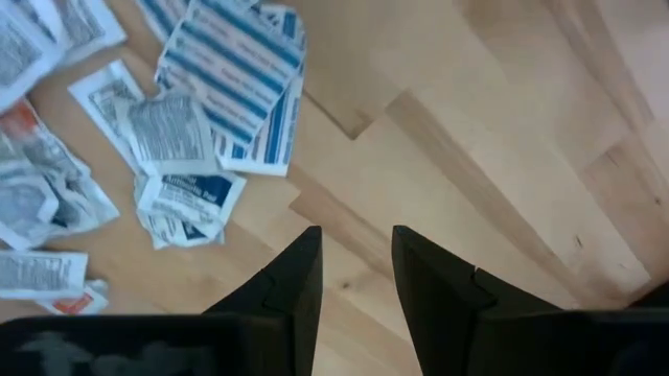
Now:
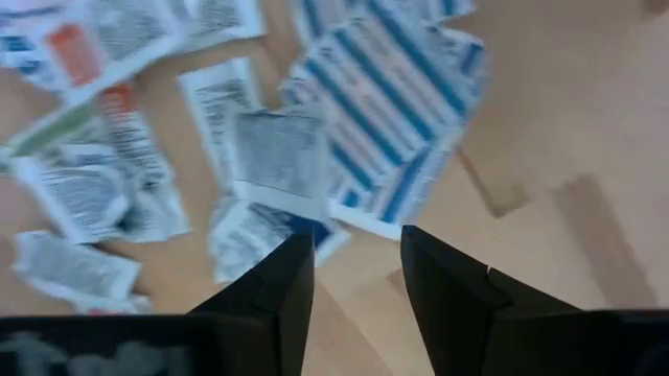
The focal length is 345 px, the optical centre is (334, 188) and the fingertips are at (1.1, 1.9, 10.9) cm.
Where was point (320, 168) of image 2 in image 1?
[205, 134]
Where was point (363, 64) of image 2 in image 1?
[211, 45]
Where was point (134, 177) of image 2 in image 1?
[56, 180]
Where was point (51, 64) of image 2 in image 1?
out of view
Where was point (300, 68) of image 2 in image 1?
[164, 59]
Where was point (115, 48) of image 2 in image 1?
[1, 76]
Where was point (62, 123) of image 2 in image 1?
out of view
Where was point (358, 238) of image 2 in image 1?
[253, 181]
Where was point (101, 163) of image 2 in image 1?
[23, 175]
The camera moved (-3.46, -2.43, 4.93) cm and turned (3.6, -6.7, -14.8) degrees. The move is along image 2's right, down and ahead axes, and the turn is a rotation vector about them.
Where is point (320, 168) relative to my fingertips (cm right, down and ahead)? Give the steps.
In image 1: (205, 134)
Lens distortion: small
Corrected for the turn = (205, 134) rotated by (-3.6, 6.7, 14.8) degrees = (264, 133)
Disparity in x = 264 − 320 = -56 px
Pixels from centre = 264 − 334 = -70 px
Depth = (focal length × move right − pixels from centre × move ahead) ÷ disparity = (345 × (-3.46) − (-70) × 4.93) ÷ (-56) = (-1193.7 − (-345.1)) ÷ (-56) = -848.6 ÷ (-56) = 15.2 cm
Right of the camera = (x − centre x) × depth ÷ focal length = (320 − 334) × 15.2 ÷ 345 = -0.6 cm
Down from the camera = (y − centre y) × depth ÷ focal length = (168 − 188) × 15.2 ÷ 345 = -0.9 cm
From the fingertips = (right, down, depth) − fingertips = (-0.6, -0.9, 15.2) − (1.1, 1.9, 10.9) = (-1.7, -2.8, 4.3) cm
Between the fingers? no
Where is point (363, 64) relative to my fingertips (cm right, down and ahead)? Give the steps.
In image 1: (211, 45)
Lens distortion: small
Corrected for the turn = (211, 45) rotated by (-3.6, 6.7, 14.8) degrees = (292, 53)
Disparity in x = 292 − 363 = -71 px
Pixels from centre = 292 − 334 = -42 px
Depth = (focal length × move right − pixels from centre × move ahead) ÷ disparity = (345 × (-3.46) − (-42) × 4.93) ÷ (-71) = (-1193.7 − (-207.06)) ÷ (-71) = -986.64 ÷ (-71) = 13.9 cm
Right of the camera = (x − centre x) × depth ÷ focal length = (363 − 334) × 13.9 ÷ 345 = 1.2 cm
Down from the camera = (y − centre y) × depth ÷ focal length = (64 − 188) × 13.9 ÷ 345 = -5.0 cm
From the fingertips = (right, down, depth) − fingertips = (1.2, -5.0, 13.9) − (1.1, 1.9, 10.9) = (0.1, -6.9, 3.0) cm
Between the fingers? no
